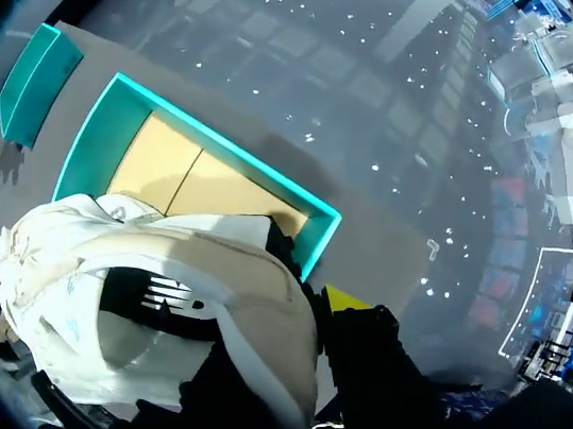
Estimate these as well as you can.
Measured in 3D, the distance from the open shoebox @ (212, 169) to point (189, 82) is 7.5 inches.
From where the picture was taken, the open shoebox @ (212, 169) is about 14.0 inches away.
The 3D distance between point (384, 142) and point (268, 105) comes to 9.1 inches.
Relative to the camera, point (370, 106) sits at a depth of 15.4 inches.
